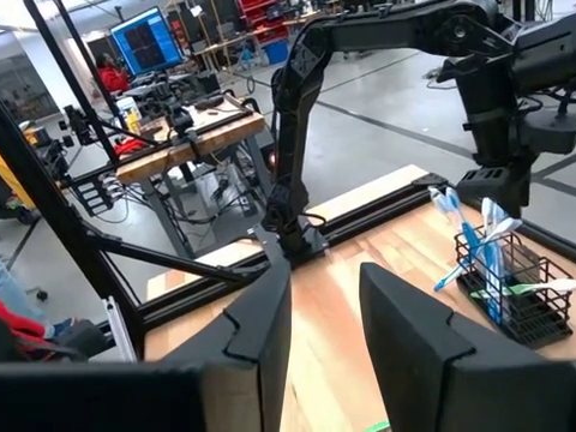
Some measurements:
(1) Estimate the camera's range to the spot at column 364, row 401. No need to be exact.
Solution: approx. 20 inches
(2) Work out whether the spot at column 94, row 114 or the spot at column 438, row 108 is the more distant one.
Solution: the spot at column 438, row 108
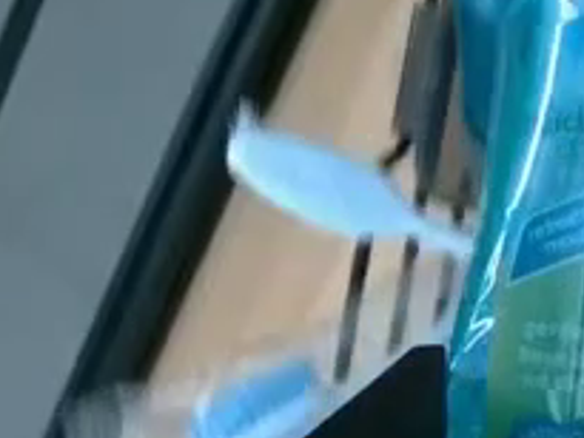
(3) Estimate the camera's range to the spot at column 579, row 430. No need to be exact.
Solution: approx. 3 inches
(4) Work out whether the spot at column 141, row 109 or the spot at column 562, row 112 is the more distant one.
Solution: the spot at column 141, row 109
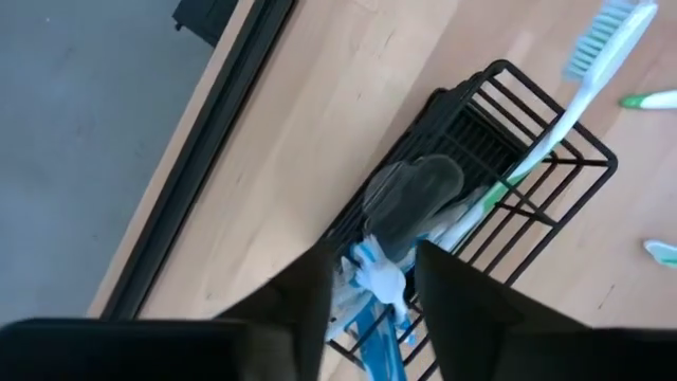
(5) Estimate the camera's range to the spot at column 42, row 205. No need to be exact.
Solution: approx. 45 inches
(6) Work out whether the spot at column 117, row 211 or the spot at column 652, row 36 is the more distant one.
Solution: the spot at column 117, row 211
